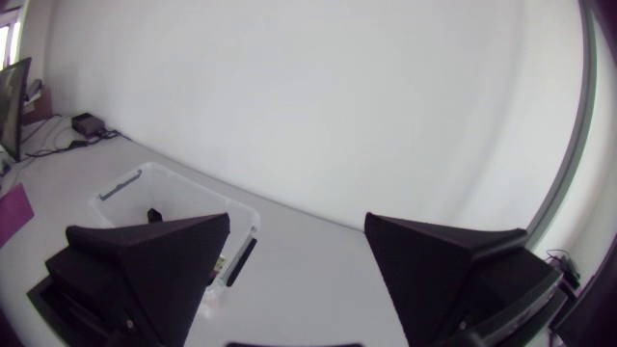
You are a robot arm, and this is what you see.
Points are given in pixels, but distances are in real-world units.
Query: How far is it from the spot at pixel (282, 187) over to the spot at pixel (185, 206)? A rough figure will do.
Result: 0.34 meters
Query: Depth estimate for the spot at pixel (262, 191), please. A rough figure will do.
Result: 0.71 meters
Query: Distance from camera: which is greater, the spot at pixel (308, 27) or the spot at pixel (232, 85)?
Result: the spot at pixel (232, 85)
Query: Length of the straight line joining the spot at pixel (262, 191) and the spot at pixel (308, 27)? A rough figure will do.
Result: 0.52 meters
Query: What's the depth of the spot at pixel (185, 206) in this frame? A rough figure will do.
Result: 0.40 meters
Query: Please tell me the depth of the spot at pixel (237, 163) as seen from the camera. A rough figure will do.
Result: 0.69 meters
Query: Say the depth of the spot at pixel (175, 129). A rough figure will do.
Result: 0.69 meters
